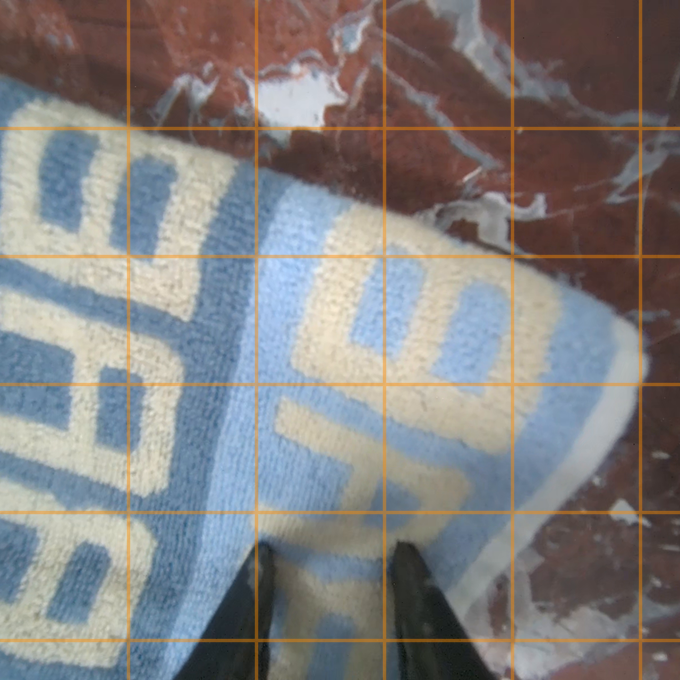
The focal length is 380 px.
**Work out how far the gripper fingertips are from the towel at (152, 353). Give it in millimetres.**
roughly 62 mm

